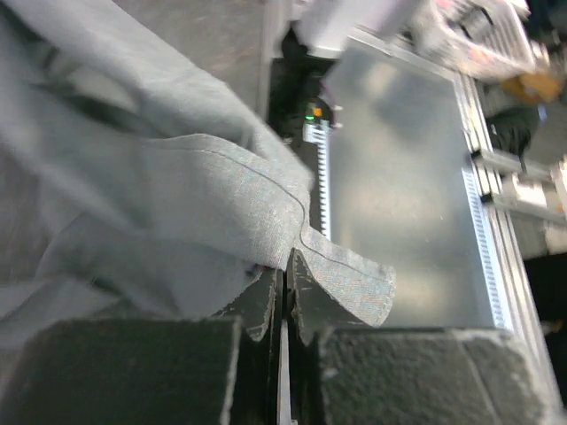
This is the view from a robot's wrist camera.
The actual distance between the spot at x=190, y=50 and the spot at x=439, y=95 is close to 59.5 centimetres.
The actual distance between the spot at x=462, y=22 and the spot at x=260, y=202 is close to 111.7 centimetres.
The actual distance between the spot at x=516, y=56 and the spot at x=340, y=70 is close to 56.9 centimetres.
In terms of distance to the camera, between the spot at x=462, y=22 and the spot at x=190, y=50 the larger belongs to the spot at x=462, y=22.
In this image, the depth of the spot at x=260, y=202 is roughly 14.9 centimetres.
